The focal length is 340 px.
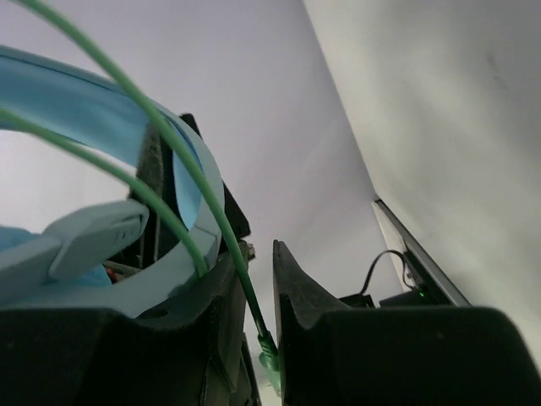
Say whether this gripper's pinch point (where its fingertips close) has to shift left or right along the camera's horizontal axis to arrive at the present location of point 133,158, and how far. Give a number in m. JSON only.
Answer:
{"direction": "left", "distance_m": 0.087}

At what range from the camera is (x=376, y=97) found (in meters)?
0.301

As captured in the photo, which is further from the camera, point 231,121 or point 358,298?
point 231,121

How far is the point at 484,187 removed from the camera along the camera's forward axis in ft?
0.521

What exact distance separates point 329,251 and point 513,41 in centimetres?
60.9

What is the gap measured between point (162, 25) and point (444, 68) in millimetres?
560

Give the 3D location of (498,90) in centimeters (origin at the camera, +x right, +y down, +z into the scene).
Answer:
(7.9, -4.0, 11.6)

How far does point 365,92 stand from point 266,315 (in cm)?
55.7

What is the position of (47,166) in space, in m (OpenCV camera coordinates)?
(-0.440, -0.077, 0.648)

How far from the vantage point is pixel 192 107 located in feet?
2.016

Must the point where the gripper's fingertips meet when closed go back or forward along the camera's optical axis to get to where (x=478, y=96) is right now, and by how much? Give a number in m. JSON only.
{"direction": "back", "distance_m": 0.019}

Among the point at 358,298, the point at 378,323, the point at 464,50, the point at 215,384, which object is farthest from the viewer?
the point at 358,298

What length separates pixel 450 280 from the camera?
1.022 ft

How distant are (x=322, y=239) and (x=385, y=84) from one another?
17.96 inches

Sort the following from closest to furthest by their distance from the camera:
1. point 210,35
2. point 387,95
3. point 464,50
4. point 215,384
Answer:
point 215,384 → point 464,50 → point 387,95 → point 210,35

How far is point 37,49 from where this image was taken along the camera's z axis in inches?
23.72

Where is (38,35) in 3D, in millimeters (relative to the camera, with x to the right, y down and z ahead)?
(-421, -306, 595)

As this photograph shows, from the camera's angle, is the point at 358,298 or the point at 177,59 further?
the point at 177,59

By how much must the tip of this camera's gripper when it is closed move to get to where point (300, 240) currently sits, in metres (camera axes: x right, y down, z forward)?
(0.063, 0.053, 0.536)

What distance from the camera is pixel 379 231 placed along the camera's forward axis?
26.21 inches

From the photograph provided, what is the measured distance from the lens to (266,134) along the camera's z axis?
620 millimetres

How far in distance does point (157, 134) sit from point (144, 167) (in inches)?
0.89

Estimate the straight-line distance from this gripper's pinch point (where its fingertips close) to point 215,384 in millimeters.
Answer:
83

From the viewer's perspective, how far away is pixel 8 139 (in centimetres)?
63.7

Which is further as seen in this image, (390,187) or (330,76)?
(330,76)

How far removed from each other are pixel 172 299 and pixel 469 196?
168mm

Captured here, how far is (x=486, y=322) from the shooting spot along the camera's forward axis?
3.2cm
